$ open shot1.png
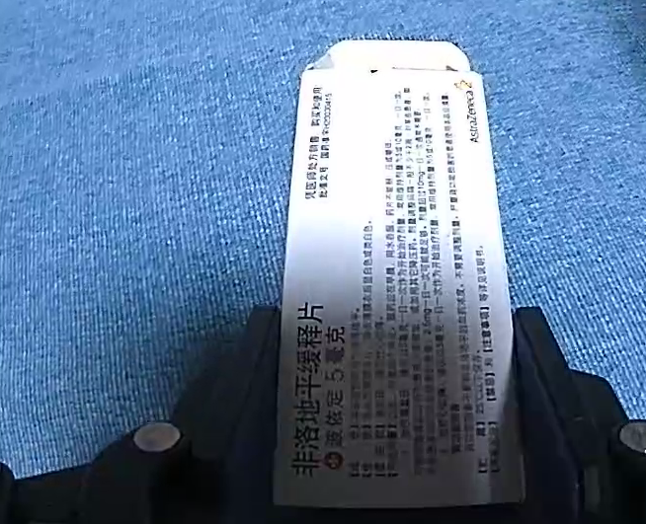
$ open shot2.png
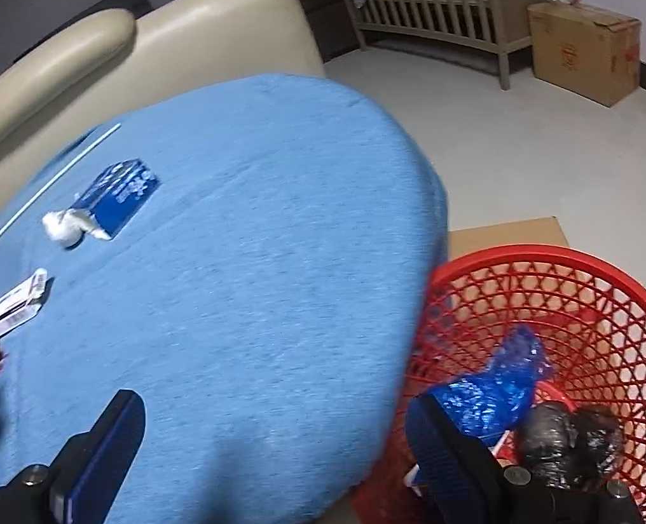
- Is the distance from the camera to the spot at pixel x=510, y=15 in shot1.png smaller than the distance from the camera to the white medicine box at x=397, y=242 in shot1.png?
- No
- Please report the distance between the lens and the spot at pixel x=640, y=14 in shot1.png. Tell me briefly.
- Roughly 17.2 centimeters.
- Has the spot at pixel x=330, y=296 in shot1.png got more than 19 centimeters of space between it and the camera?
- No
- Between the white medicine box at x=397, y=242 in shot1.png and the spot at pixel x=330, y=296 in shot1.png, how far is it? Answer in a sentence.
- I'd say 1.8 centimeters.
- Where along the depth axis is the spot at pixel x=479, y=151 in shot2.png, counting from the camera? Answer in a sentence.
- The spot at pixel x=479, y=151 in shot2.png sits about 129.7 centimeters away.
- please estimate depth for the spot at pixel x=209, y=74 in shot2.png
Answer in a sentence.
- It's about 75.1 centimeters away.
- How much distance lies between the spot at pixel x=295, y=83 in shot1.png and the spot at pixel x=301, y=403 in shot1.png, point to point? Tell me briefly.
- 9.7 centimeters or so.
